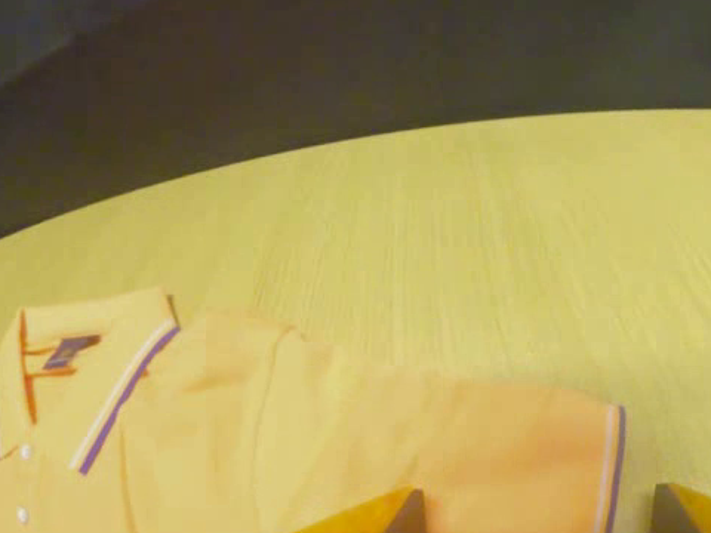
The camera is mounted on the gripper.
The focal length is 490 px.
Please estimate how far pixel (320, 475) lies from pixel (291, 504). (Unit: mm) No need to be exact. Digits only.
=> 17
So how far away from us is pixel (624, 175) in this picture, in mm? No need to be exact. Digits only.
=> 248
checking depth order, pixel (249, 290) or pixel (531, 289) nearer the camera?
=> pixel (531, 289)
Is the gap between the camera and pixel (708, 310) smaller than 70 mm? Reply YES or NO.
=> NO
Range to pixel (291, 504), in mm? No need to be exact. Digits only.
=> 150
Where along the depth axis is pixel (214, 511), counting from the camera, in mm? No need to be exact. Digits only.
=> 145
